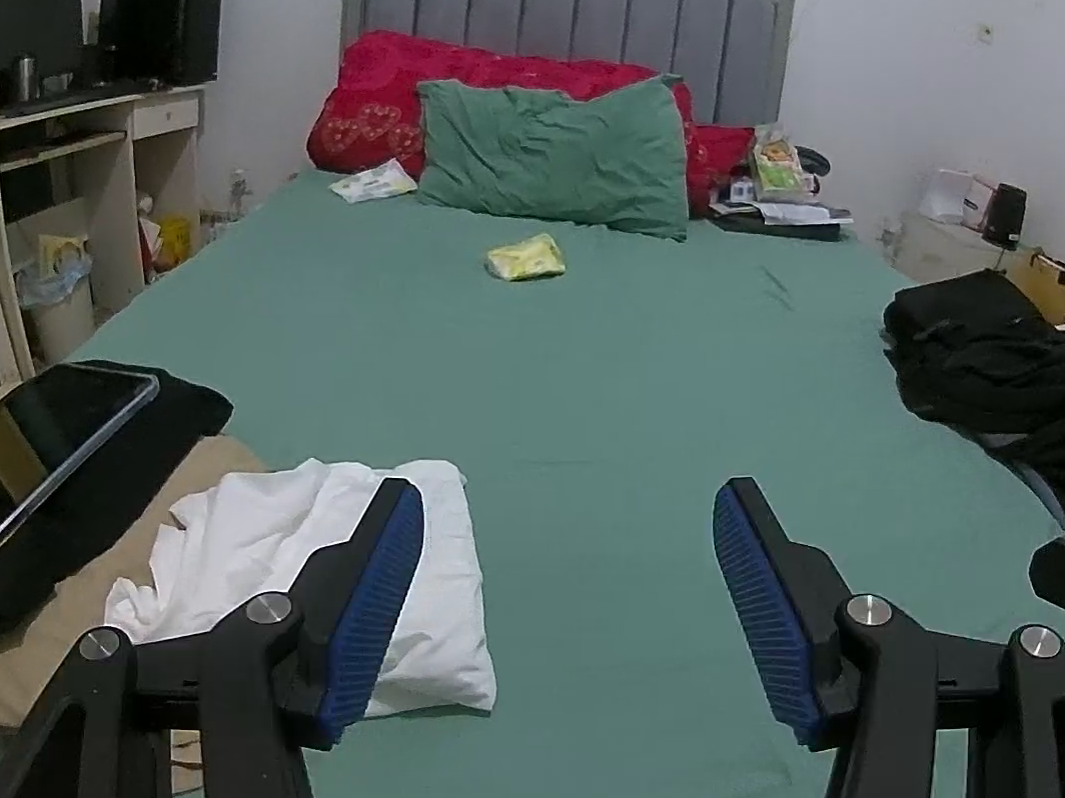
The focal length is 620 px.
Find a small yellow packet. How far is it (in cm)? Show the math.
Pixel: (526, 259)
Edge pixels: (488, 270), (561, 252)
Apparent span = √((561 - 488)² + (270 - 252)²) = 75 px
Actual span ≈ 12.5 cm
Depth = focal length × actual span / apparent span = 620 × 12.5 / 75 = 103.3 cm
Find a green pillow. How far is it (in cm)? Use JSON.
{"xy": [557, 159], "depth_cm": 129.5}
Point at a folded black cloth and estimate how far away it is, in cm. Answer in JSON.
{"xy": [106, 474], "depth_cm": 33.2}
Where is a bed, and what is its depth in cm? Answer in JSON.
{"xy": [627, 394], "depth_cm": 69.0}
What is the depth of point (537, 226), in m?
1.26
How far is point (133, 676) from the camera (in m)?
0.06
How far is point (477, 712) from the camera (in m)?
0.32
